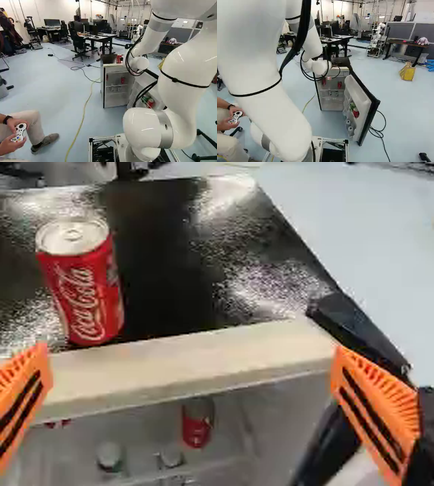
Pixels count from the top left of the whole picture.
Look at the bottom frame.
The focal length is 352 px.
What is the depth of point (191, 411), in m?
0.587
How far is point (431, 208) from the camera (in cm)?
225.8
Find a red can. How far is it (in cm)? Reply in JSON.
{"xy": [81, 283], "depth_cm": 26.9}
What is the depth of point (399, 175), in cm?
265.1
